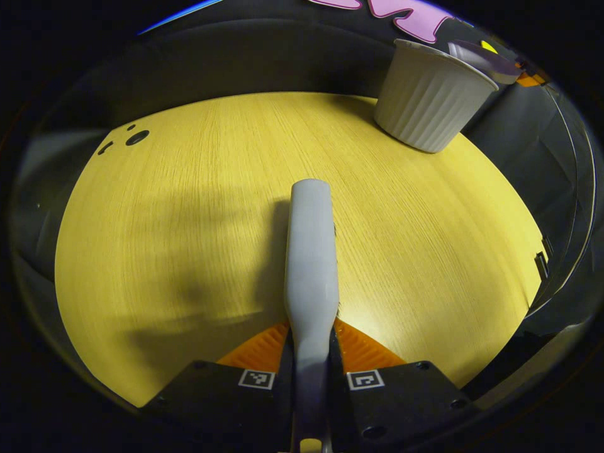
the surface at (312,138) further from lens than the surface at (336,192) yep
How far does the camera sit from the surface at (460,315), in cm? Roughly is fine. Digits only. 17
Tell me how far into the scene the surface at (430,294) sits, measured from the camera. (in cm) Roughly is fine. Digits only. 18
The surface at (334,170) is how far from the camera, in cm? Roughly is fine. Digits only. 25
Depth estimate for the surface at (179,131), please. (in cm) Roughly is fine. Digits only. 26
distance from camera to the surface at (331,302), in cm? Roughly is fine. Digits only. 11
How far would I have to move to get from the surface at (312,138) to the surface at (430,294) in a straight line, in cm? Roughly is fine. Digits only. 29
